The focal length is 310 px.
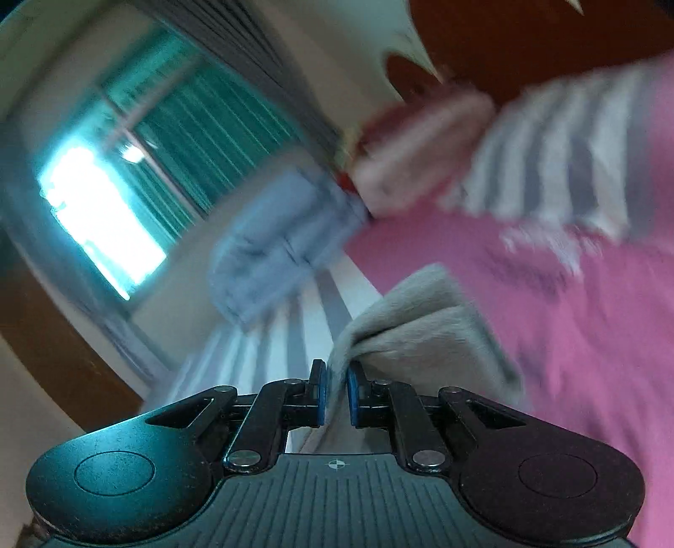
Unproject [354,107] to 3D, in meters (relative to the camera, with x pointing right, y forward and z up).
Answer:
(0.086, 1.568, 1.059)

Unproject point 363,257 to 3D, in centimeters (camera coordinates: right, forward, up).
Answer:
(5.3, 69.2, 8.1)

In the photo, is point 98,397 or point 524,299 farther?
point 98,397

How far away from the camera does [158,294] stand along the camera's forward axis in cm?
167.5

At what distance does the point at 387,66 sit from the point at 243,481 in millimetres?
1476

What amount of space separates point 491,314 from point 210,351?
98.7 centimetres

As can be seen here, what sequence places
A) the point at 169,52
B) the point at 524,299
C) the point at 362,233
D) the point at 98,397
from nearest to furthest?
the point at 524,299, the point at 362,233, the point at 169,52, the point at 98,397

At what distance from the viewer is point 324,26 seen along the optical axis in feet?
3.886

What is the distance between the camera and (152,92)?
55.87 inches

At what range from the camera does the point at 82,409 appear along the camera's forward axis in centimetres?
171.7

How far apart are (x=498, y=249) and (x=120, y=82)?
2.356m

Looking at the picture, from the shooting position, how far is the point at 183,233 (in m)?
1.699

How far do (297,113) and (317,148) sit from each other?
0.225 meters

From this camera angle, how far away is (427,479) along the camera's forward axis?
51mm

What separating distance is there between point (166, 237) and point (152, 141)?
0.629 meters

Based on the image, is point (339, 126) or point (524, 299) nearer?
point (524, 299)

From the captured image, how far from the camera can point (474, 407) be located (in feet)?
0.258

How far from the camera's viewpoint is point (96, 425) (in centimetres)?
176.7

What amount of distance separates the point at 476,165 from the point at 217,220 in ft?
4.862

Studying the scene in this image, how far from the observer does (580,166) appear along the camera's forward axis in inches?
11.09

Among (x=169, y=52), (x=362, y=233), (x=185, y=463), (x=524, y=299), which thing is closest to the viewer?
(x=185, y=463)

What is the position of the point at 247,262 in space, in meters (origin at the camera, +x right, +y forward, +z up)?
(-0.274, 0.901, 0.092)
